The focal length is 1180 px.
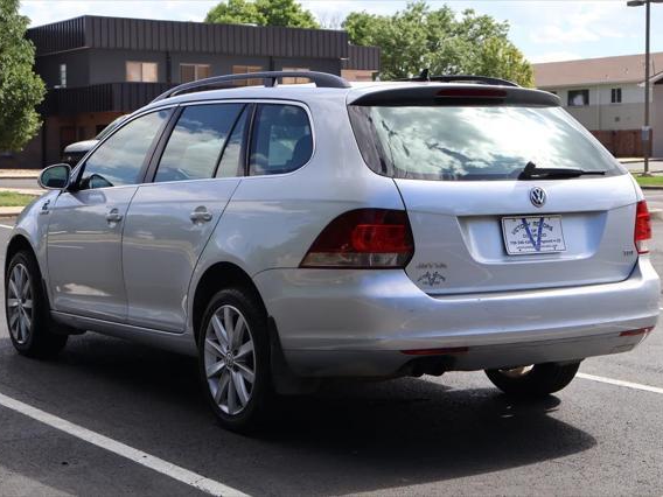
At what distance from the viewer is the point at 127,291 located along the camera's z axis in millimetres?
7101

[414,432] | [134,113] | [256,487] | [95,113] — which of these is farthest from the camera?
[95,113]

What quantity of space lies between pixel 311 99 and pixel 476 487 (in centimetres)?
215

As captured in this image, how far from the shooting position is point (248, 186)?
6.18 meters

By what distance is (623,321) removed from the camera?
5929mm

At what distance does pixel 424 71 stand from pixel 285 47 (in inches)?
2292

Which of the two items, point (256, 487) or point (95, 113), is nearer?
point (256, 487)

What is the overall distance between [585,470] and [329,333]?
137cm

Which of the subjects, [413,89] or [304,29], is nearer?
[413,89]

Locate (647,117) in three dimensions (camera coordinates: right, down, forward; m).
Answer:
(11.93, -4.96, 44.46)

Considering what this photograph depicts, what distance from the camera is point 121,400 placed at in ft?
23.1

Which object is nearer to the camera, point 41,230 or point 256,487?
point 256,487

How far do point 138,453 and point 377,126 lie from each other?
1989 mm

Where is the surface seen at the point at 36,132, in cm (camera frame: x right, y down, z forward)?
(-1442, -568, 5774)

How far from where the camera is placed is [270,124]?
631 cm

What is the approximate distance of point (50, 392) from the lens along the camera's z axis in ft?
23.8

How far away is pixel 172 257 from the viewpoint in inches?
260

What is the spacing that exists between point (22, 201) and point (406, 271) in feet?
78.1

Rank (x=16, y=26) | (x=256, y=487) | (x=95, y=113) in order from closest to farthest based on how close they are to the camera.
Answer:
(x=256, y=487), (x=16, y=26), (x=95, y=113)

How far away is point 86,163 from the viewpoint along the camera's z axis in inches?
311

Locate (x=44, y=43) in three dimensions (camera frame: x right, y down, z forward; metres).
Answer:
(-14.76, -10.55, 60.78)

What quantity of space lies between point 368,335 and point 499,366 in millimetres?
708

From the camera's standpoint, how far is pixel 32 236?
27.1ft
